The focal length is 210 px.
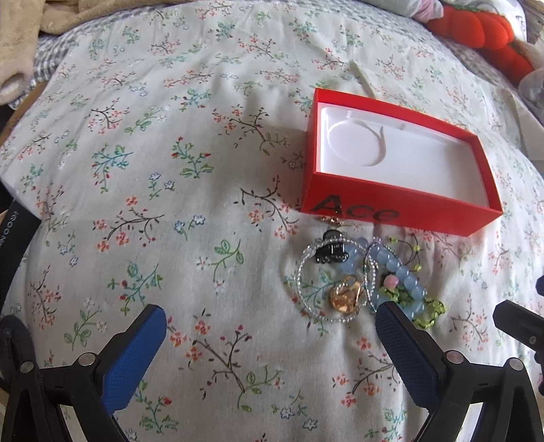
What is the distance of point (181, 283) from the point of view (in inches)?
6.49

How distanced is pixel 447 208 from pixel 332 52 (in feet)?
1.00

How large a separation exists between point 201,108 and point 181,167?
7.8 centimetres

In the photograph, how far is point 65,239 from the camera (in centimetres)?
16.4

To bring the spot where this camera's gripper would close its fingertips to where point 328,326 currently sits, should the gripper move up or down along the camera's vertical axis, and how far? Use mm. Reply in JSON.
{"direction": "down", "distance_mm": 34}

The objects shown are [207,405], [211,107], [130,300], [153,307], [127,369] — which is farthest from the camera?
[211,107]

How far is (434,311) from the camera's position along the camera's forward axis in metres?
0.17

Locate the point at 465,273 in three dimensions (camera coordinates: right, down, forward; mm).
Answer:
(182, 42, 183)

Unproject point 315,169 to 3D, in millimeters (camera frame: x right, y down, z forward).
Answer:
(27, -38, 153)

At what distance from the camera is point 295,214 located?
0.649ft

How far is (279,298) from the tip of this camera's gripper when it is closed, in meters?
0.04

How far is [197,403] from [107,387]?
10.2cm

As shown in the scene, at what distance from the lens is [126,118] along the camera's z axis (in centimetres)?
21.9

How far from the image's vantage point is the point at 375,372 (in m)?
0.15

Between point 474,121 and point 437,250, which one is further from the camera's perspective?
point 474,121

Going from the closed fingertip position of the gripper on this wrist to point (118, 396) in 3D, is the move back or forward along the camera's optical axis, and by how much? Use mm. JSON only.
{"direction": "back", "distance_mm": 74}

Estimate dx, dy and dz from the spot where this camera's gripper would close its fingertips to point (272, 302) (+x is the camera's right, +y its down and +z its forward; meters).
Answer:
(0.000, 0.016, 0.039)

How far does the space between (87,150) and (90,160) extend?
1.9 centimetres

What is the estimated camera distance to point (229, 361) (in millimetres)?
147

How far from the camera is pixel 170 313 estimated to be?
15.5 centimetres

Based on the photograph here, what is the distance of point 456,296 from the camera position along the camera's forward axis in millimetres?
174

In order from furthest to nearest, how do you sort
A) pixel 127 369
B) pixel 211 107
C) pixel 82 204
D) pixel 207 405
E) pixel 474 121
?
pixel 474 121 > pixel 211 107 > pixel 82 204 > pixel 207 405 > pixel 127 369

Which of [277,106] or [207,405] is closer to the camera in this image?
[207,405]

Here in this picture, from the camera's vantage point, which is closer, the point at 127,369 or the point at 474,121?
the point at 127,369

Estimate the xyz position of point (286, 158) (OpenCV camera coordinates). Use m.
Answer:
(0.012, -0.063, 0.218)

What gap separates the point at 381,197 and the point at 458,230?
106mm

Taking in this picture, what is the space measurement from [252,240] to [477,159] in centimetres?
23.4
